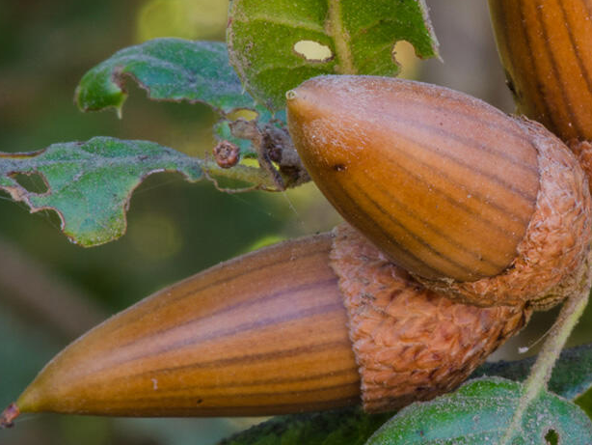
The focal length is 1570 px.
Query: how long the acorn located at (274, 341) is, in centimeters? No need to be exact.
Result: 3
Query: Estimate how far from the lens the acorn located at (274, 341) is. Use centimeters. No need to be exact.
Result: 10
